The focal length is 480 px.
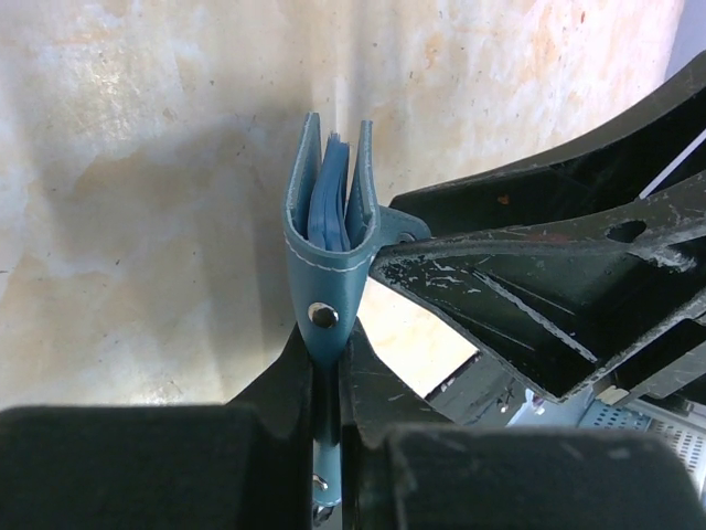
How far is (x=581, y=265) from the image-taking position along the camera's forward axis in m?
0.148

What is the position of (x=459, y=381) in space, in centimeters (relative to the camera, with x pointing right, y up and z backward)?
(7.7, -8.5, -35.0)

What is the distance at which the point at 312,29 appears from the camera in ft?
0.529

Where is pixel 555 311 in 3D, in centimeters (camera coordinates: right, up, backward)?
(6.6, -1.5, -15.9)

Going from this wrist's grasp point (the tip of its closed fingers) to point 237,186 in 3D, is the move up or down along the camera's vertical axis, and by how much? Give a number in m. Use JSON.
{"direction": "up", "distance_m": 0.045}

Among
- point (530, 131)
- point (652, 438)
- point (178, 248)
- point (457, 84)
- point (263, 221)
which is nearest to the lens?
point (652, 438)

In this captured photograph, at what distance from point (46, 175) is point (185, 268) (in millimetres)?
49

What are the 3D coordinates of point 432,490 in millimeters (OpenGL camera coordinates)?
(5, -15, -31)

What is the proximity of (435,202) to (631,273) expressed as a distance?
0.071 m

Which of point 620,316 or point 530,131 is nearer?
point 620,316

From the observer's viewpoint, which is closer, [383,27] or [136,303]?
[136,303]

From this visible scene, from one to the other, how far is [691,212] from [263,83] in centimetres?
12.5

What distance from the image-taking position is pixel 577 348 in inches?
6.20

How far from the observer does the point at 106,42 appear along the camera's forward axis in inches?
4.46

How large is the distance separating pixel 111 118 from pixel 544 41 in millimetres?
278

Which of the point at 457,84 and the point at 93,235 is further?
the point at 457,84

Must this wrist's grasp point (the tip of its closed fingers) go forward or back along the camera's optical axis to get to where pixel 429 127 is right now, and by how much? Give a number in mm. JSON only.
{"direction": "forward", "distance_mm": 83}

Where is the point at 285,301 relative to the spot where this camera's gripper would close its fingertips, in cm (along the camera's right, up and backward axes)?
(-2.0, 0.5, -4.0)

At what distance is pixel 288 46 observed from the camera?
0.510ft

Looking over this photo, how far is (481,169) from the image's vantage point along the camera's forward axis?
286 mm

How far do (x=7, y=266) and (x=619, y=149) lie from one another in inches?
7.27

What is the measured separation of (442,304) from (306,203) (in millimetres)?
76

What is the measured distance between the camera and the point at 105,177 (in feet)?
0.400

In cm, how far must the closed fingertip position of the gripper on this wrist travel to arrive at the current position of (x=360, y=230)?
4.9

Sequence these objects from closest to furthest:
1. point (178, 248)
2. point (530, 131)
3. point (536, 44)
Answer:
point (178, 248) → point (536, 44) → point (530, 131)

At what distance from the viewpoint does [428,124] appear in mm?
230

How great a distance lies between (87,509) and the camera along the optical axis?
2.9 centimetres
